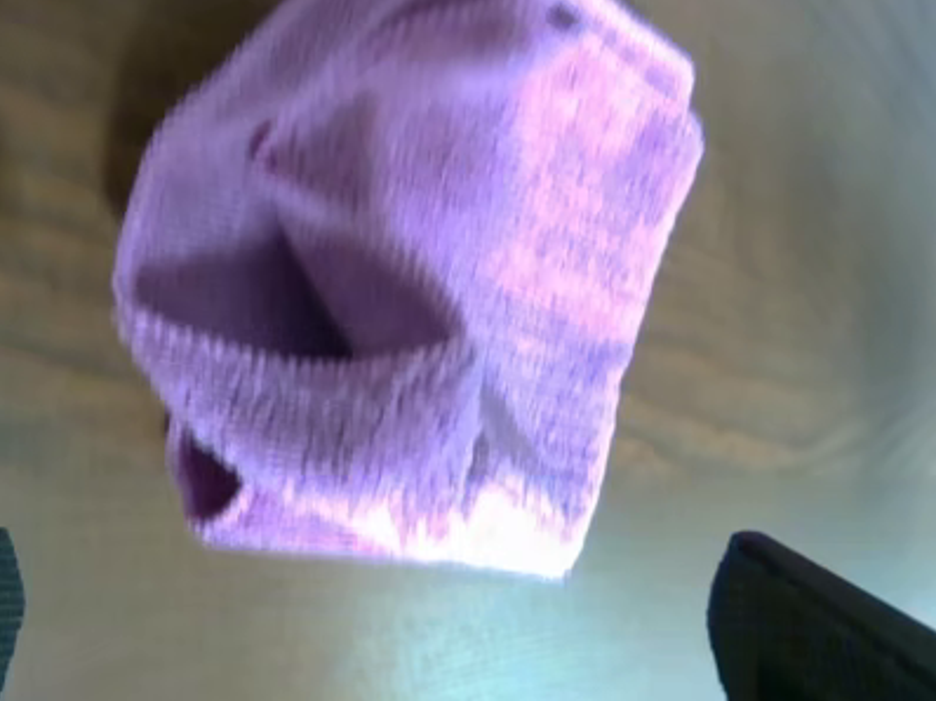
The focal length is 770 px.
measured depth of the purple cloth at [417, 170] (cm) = 14.9
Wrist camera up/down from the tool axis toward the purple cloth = up
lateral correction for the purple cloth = right
